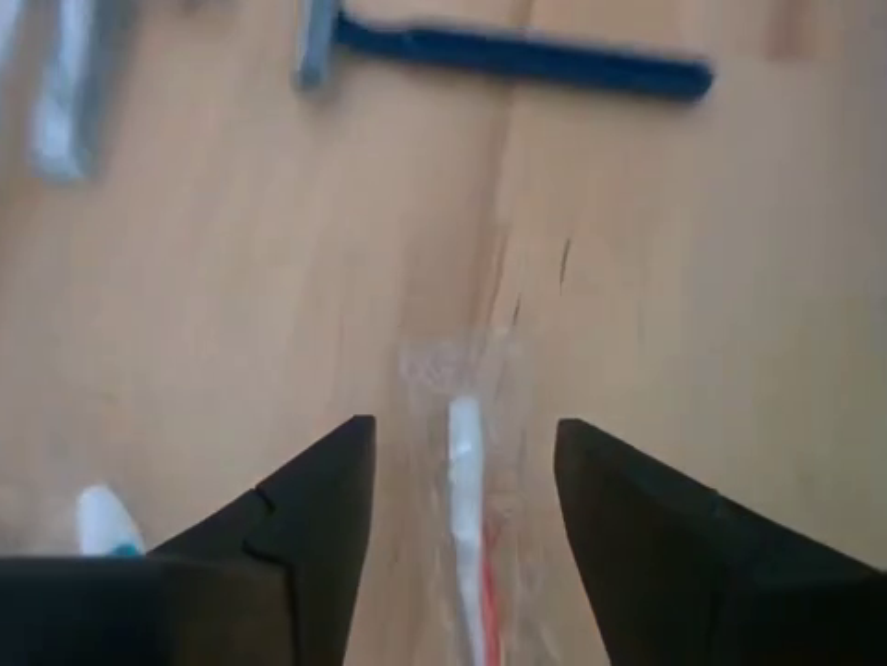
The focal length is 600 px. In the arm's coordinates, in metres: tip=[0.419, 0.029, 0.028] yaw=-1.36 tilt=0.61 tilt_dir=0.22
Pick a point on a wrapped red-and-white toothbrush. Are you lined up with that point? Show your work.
Wrapped red-and-white toothbrush: pixel (468, 489)
Going straight down, the gripper lands at: (466, 452)
Error right in the image ≈ 0.000 m
Error up in the image ≈ -0.009 m
Image right, in the arm's axes = (cos(yaw), sin(yaw)) = (cos(-1.36), sin(-1.36)) = (0.209, -0.978)
Image up, in the arm's axes = (-sin(yaw), cos(yaw)) = (0.978, 0.209)
Move = error right × image right + error up × image up = 0.000 × (0.209, -0.978) + (-0.009) × (0.978, 0.209) = (-0.009, -0.002) m
Goal = tip + move = (0.419, 0.029) + (-0.009, -0.002) = (0.410, 0.027) m
Length of the move = √((-0.009)² + (-0.002)²) = 0.009 m
Lined up (within 0.02 m)? 0.009 < 0.02, so yes
